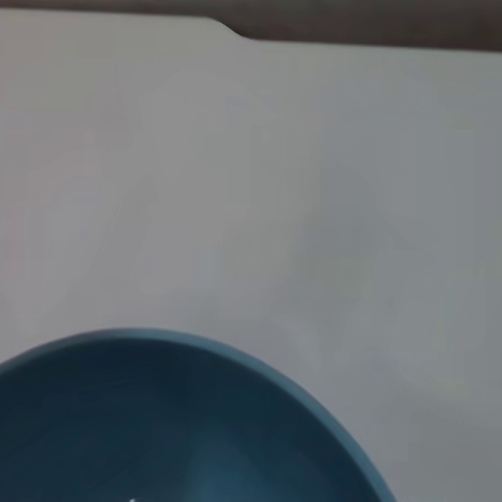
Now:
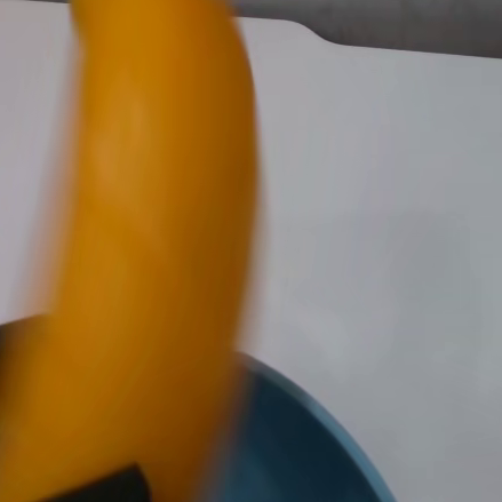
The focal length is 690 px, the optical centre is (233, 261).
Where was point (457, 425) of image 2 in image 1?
[363, 406]
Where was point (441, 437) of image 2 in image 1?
[349, 417]
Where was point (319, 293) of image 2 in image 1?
[237, 287]
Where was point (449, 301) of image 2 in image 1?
[359, 288]
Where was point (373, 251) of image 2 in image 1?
[289, 244]
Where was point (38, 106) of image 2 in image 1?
out of view
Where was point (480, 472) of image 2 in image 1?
[384, 449]
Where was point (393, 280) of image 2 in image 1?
[307, 271]
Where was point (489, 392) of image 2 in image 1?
[394, 373]
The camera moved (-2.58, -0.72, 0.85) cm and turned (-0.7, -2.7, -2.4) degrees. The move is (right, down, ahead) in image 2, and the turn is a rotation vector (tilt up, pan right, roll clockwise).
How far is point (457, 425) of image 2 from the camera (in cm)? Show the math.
Same point in image 1: (363, 406)
Lens distortion: small
With the camera's turn undone = (363, 406) rotated by (0.7, 2.7, 2.4) degrees = (391, 405)
Shift in x = 391 - 457 = -66 px
Pixels from centre = 391 - 233 = 158 px
Depth = (focal length * move right - pixels from centre * move ahead) / shift = (690 * (-2.58) - 158 * 0.85) / (-66) = (-1780.2 - 134.3) / (-66) = -1914.5 / (-66) = 29.0 cm
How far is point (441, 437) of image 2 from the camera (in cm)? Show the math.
Same point in image 1: (349, 417)
Lens distortion: small
With the camera's turn undone = (349, 417) rotated by (0.7, 2.7, 2.4) degrees = (376, 415)
Shift in x = 376 - 441 = -65 px
Pixels from centre = 376 - 233 = 143 px
Depth = (focal length * move right - pixels from centre * move ahead) / shift = (690 * (-2.58) - 143 * 0.85) / (-65) = (-1780.2 - 121.55) / (-65) = -1901.75 / (-65) = 29.3 cm
